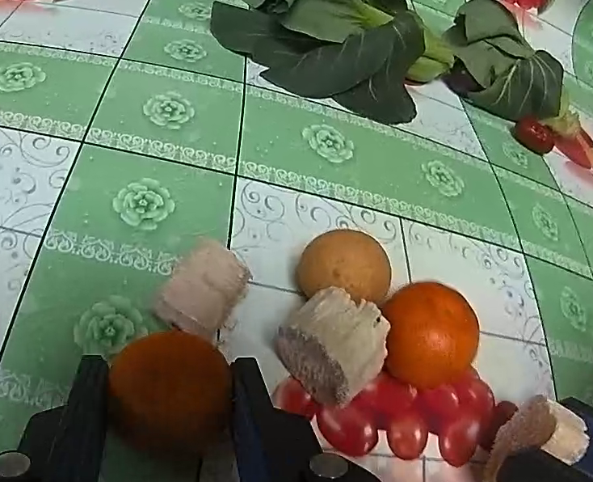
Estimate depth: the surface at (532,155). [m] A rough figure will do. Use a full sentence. The surface at (532,155) lies at roughly 0.28 m from the camera.
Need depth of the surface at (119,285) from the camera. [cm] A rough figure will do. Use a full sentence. Seen from the camera, the surface at (119,285) lies at a depth of 14 cm.
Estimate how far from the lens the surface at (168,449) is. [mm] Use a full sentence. The estimated depth of the surface at (168,449) from the camera is 105 mm.
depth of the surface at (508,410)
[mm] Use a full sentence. The surface at (508,410) sits 160 mm from the camera.
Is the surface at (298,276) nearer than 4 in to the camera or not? No
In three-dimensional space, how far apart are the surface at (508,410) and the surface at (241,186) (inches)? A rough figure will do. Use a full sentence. The distance of the surface at (508,410) from the surface at (241,186) is about 5 in.
